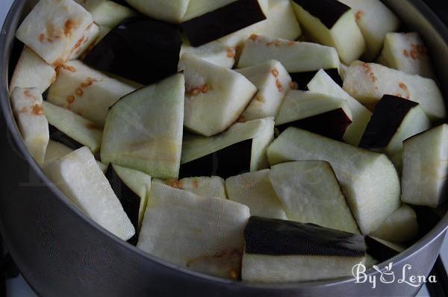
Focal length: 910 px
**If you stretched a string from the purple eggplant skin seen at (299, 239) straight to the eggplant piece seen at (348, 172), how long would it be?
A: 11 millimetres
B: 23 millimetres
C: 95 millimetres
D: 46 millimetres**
D: 46 millimetres

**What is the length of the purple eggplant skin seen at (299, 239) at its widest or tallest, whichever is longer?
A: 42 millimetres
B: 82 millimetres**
A: 42 millimetres

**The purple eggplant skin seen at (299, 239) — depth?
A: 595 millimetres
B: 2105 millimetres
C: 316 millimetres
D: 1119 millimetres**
C: 316 millimetres

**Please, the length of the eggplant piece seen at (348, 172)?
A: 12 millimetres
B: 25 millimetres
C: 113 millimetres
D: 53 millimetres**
D: 53 millimetres

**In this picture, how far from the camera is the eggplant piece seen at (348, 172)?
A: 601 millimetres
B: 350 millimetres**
B: 350 millimetres

